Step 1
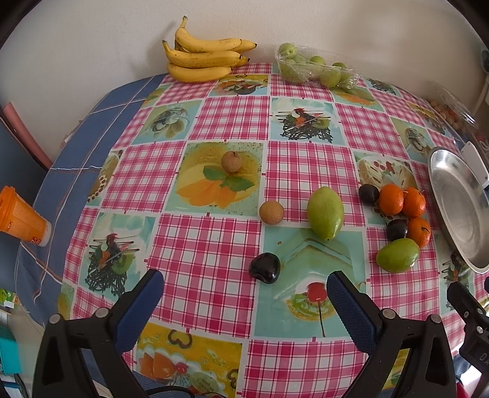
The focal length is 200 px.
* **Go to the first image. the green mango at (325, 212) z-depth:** 17 centimeters.
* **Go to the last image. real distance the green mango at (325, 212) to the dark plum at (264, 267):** 8 centimeters.
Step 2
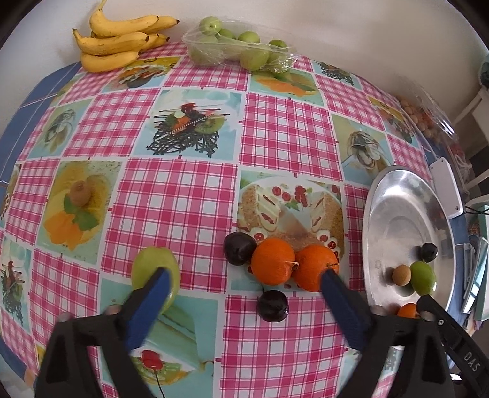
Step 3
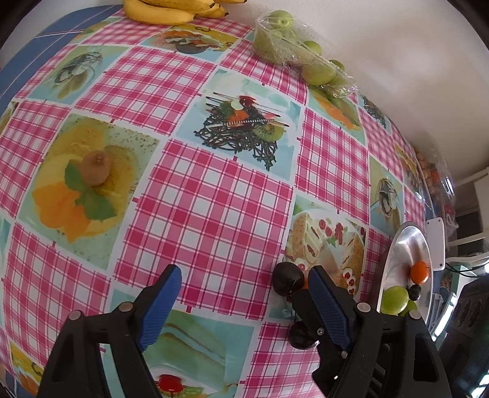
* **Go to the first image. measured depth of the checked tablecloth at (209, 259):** 19 centimeters.
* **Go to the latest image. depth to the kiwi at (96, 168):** 11 centimeters.
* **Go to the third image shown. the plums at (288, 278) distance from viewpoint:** 14 centimeters.
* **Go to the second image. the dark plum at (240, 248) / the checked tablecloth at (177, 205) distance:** 7 centimeters.
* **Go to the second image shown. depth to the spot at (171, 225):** 16 centimeters.
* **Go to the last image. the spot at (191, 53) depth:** 20 centimeters.
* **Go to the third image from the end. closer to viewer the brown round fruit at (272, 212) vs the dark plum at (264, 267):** The dark plum.
